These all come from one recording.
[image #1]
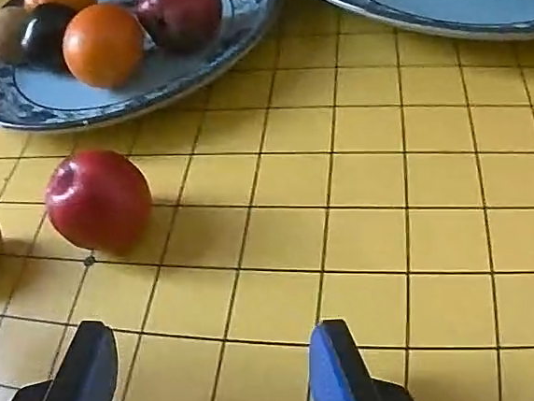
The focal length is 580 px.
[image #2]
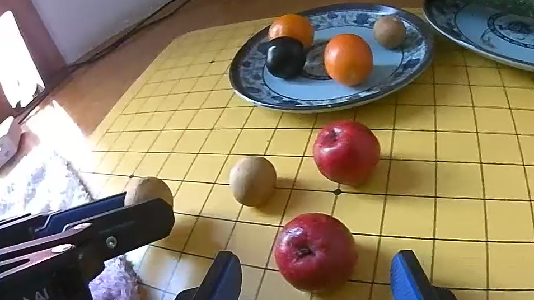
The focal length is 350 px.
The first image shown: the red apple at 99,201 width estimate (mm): 31
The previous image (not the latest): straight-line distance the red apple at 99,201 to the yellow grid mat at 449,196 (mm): 101
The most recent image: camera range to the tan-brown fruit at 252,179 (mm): 158
